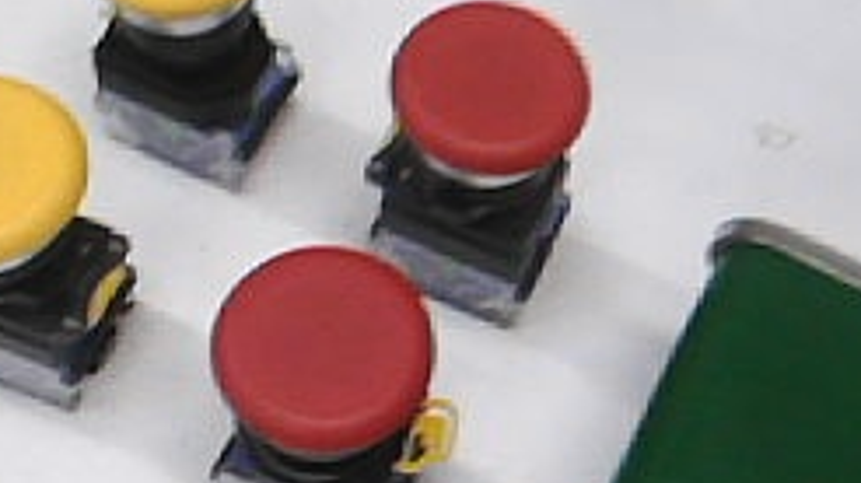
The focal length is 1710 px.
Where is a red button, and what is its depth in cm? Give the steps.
Position in the image: (327, 327)
Endpoints: (211, 353), (432, 353)
Size in the image = 432 - 211 = 221 px
Real size ~ 3.7 cm
Distance = focal length * real size / size in the image = 1710 * 3.7 / 221 = 28.6 cm
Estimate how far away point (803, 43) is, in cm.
42.0
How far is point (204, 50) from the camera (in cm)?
34.2
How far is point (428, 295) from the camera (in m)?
0.374
